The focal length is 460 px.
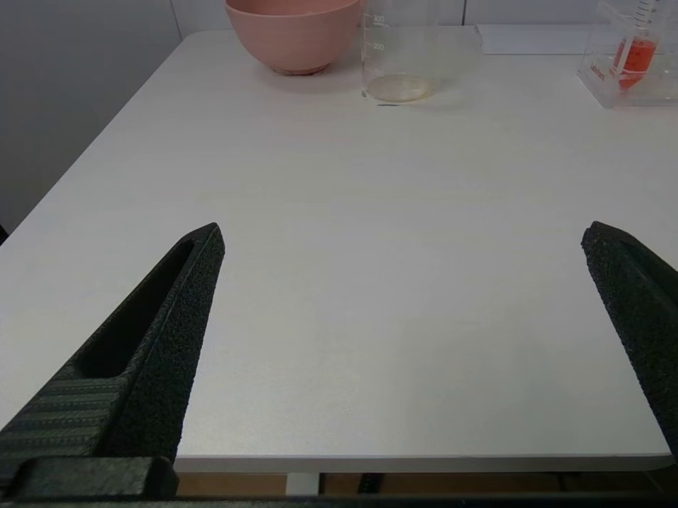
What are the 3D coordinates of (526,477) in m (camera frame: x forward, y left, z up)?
(0.210, -0.089, -0.106)

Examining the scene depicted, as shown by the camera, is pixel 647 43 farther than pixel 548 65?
No

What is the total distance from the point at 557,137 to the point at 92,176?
0.404 meters

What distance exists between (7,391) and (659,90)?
22.12 inches

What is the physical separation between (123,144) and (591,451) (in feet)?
1.422

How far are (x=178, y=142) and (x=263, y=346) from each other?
0.252 meters

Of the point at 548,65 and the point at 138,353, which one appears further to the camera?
the point at 548,65

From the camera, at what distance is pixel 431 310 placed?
0.268 metres

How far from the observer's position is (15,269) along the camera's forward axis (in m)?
0.321

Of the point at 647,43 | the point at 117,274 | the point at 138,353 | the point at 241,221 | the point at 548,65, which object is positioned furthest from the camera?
the point at 548,65

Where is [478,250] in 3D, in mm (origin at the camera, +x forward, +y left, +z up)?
(300, -94, 2)

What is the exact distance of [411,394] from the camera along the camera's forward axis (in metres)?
0.231

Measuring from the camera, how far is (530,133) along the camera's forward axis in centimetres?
39.7

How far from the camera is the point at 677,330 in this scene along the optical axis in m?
0.080

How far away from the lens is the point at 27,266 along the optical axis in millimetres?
323

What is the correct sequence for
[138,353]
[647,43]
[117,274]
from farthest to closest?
[647,43] > [117,274] > [138,353]

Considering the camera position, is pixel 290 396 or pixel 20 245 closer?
pixel 290 396

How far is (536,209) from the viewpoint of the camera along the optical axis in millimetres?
325

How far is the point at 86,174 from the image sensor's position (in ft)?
1.311

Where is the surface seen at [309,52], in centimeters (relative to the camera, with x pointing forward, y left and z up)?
(48.4, 3.0, 21.4)

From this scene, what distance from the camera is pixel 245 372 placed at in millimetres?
249

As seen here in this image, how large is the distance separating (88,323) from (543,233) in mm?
298

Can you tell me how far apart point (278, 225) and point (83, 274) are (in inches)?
5.18
